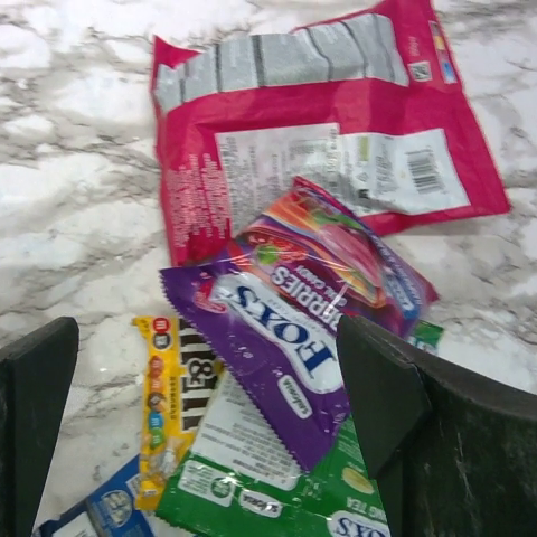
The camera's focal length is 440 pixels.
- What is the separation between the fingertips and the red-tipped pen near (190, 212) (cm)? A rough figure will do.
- I'd need a view that shows the red-tipped pen, and this one doesn't.
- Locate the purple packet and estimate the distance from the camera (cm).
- (298, 336), 25 cm
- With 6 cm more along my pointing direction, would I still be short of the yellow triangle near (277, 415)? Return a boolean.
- There isn't a yellow triangle in this view.
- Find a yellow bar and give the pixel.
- (160, 408)
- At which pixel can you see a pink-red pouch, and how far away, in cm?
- (314, 145), 32 cm
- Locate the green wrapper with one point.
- (258, 476)
